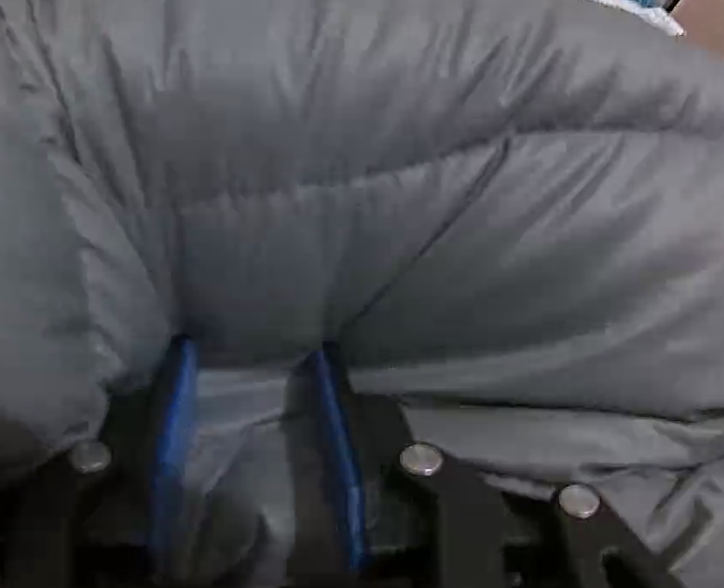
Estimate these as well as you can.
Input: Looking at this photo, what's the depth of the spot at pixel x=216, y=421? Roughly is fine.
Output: around 102 mm
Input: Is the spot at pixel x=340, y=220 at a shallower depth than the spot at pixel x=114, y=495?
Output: no
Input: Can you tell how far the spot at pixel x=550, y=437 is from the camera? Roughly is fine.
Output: around 113 mm
